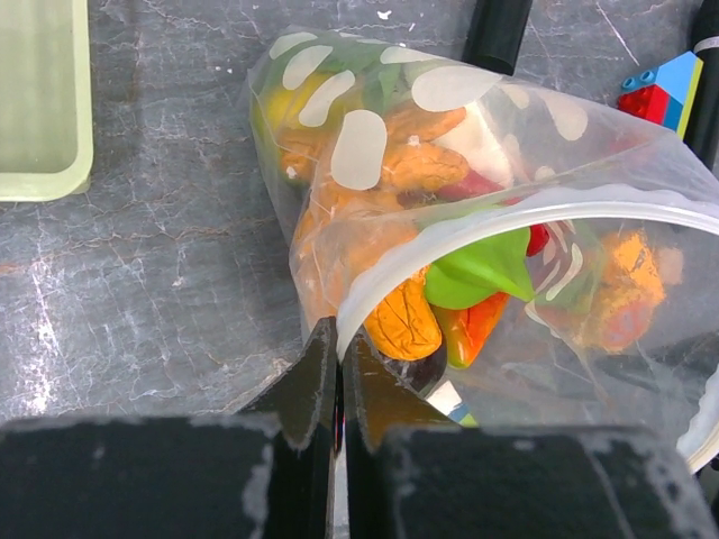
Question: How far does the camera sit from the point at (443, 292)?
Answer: Looking through the camera, the point at (443, 292) is about 0.215 m away.

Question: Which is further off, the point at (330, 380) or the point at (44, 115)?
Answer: Of the point at (330, 380) and the point at (44, 115), the more remote from the camera is the point at (44, 115).

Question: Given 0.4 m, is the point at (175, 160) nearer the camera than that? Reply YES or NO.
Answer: YES.

